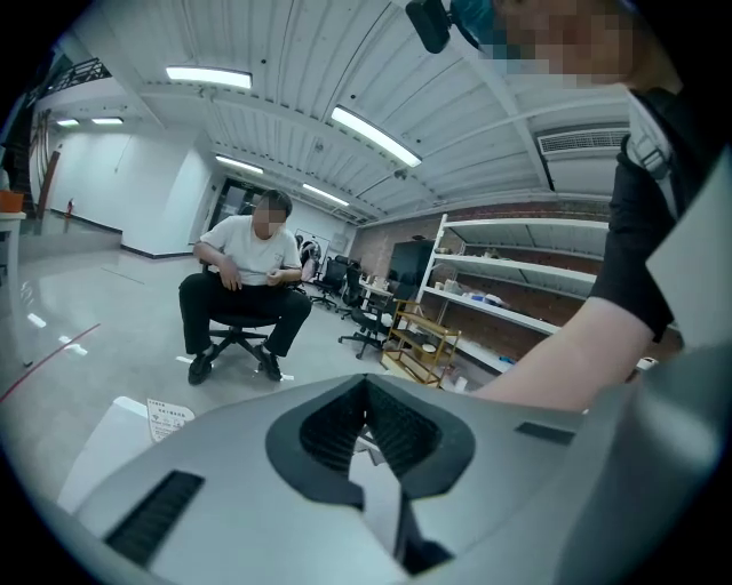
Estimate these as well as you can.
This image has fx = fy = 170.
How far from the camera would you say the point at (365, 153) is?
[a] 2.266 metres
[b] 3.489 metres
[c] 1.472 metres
a
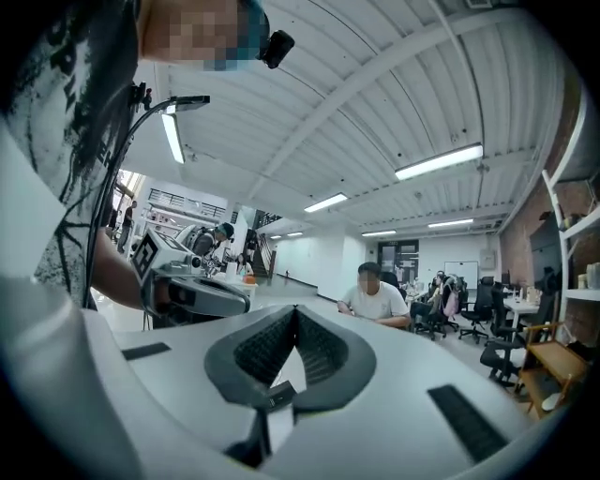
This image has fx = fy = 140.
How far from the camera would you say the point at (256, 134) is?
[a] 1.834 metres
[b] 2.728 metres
a
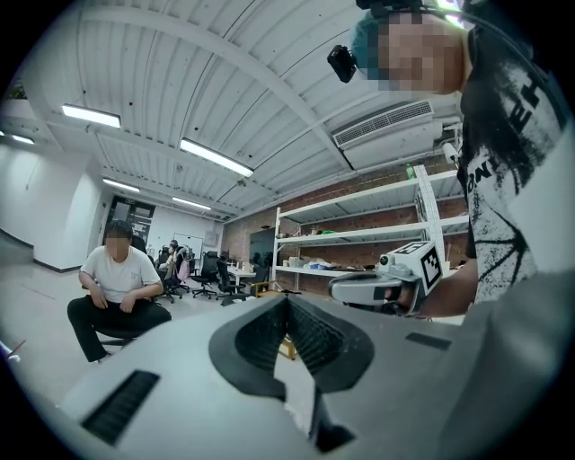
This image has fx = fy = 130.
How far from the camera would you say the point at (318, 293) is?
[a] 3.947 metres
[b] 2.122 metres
b
